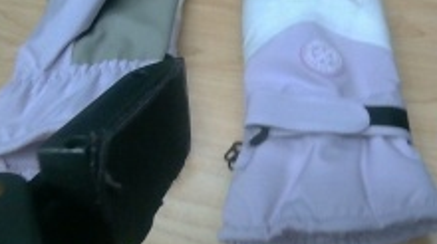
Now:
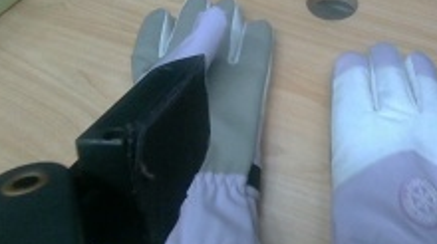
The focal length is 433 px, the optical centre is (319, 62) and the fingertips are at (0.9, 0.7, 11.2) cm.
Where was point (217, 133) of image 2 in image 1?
[131, 31]
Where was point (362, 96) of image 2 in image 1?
out of view
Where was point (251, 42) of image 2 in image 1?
out of view
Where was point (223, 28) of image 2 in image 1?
out of view
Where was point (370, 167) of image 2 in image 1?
[275, 37]
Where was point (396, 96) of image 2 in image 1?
out of view
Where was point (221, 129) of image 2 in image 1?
[135, 27]
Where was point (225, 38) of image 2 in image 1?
out of view
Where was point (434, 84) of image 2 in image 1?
out of view
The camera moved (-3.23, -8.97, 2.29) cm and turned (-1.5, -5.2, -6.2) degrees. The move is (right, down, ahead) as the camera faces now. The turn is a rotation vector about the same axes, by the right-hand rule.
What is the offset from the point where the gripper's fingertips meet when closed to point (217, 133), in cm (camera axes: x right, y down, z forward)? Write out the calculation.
Same point in image 1: (131, 31)
Lens distortion: small
Without the rotation = (131, 31) rotated by (1.5, 5.2, 6.2) degrees = (180, 3)
Disparity in y = 3 - 133 = -130 px
Pixels from centre = 3 - 62 = -59 px
Depth = (focal length * move down - pixels from centre * move ahead) / disparity = (433 * (-8.97) - (-59) * 2.29) / (-130) = (-3884.01 - (-135.11)) / (-130) = -3748.9 / (-130) = 28.8 cm
Right of the camera = (x - centre x) * depth / focal length = (217 - 319) * 28.8 / 433 = -6.8 cm
Down from the camera = (y - centre y) * depth / focal length = (133 - 62) * 28.8 / 433 = 4.7 cm
From the fingertips = (right, down, depth) - fingertips = (-6.8, 4.7, 28.8) - (0.9, 0.7, 11.2) = (-7.7, 4.0, 17.6) cm
Would closing now pinch that exact spot? no
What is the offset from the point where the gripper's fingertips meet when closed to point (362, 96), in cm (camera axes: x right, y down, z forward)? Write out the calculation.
Same point in image 1: out of view, so can't triangulate
Depth ~ 30.1 cm
Right of the camera = (x - centre x) * depth / focal length = (362 - 319) * 30.1 / 433 = 3.0 cm
Down from the camera = (y - centre y) * depth / focal length = (96 - 62) * 30.1 / 433 = 2.4 cm
From the fingertips = (right, down, depth) - fingertips = (3.0, 2.4, 30.1) - (0.9, 0.7, 11.2) = (2.1, 1.7, 18.9) cm
Would closing now pinch that exact spot? no
